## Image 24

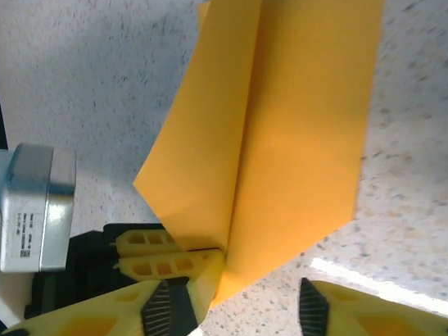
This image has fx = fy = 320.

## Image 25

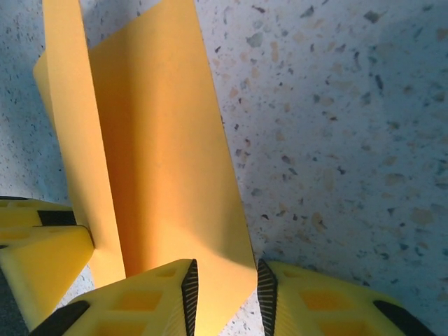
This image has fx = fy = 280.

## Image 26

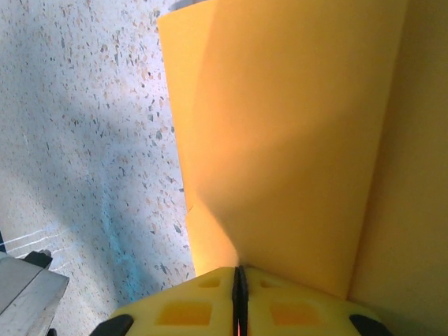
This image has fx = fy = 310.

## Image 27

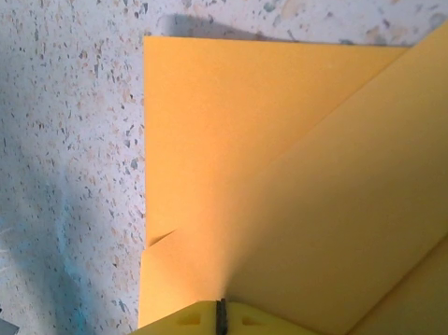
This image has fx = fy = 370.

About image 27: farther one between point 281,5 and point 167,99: point 167,99
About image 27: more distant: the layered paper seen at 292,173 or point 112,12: point 112,12
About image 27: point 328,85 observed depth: 0.06m
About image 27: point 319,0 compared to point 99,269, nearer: point 319,0
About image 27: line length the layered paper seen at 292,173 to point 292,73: 0.02m
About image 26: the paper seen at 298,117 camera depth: 0.07m
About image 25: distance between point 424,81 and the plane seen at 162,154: 0.08m
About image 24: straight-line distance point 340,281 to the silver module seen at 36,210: 0.13m
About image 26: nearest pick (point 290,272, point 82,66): point 290,272
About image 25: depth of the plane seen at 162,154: 0.10m
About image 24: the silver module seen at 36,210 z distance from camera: 0.12m
